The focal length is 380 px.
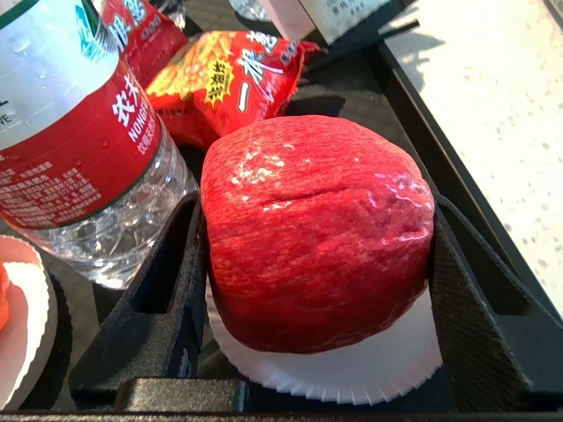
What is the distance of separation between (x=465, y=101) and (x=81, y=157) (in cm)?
20.0

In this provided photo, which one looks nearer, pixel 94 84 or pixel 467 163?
pixel 94 84

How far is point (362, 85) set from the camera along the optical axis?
23.1cm

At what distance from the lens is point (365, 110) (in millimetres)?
220

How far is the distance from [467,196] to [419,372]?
0.269ft

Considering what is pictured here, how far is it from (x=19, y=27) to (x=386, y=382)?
0.15 metres

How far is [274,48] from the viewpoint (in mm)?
197

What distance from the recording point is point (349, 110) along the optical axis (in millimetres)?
222

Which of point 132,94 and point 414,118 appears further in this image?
point 414,118

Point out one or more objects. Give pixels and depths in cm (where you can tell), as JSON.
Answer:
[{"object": "water bottle", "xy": [35, 116]}, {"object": "round red fruit", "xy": [312, 234]}, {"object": "black tray", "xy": [434, 152], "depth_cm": 18.8}, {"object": "speckled counter", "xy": [552, 146], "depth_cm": 18.9}, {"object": "white paper liner", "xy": [353, 363], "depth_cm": 13.6}]

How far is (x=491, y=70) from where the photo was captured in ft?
0.73

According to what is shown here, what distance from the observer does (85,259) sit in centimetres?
14.7

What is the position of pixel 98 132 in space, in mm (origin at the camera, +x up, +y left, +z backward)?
(23, 54, -111)

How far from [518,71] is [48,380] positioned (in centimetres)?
29.2

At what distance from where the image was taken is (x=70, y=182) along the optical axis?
0.11m

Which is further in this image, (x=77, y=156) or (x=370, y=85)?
(x=370, y=85)

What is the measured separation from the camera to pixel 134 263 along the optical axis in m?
0.16

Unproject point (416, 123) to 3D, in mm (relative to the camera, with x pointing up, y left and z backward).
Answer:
(46, -72, -200)
